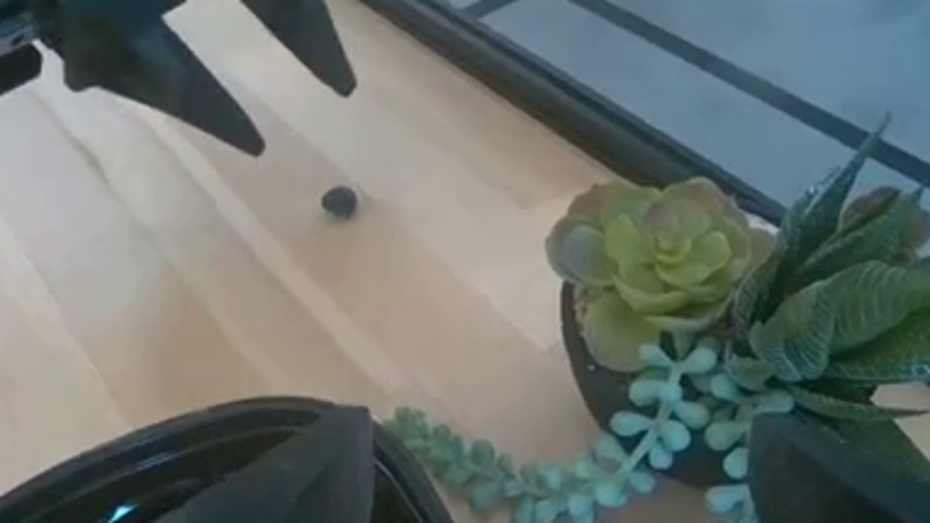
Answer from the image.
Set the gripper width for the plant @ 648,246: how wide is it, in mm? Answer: Around 59 mm across.
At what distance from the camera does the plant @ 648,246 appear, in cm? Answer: The plant @ 648,246 sits about 24.1 cm away.
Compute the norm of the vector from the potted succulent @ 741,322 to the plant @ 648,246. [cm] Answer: About 3.9 cm.
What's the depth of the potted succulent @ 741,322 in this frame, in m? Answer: Around 0.218 m.
